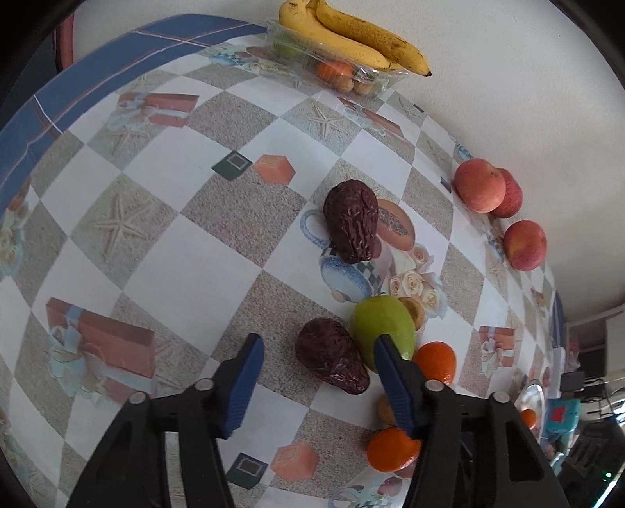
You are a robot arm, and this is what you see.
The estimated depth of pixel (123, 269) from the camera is 0.110 metres.
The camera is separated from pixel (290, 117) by 0.184 metres.
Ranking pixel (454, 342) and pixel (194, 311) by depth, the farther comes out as pixel (454, 342).
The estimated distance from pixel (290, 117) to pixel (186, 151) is 0.099 metres.
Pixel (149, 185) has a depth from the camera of 0.126 metres.
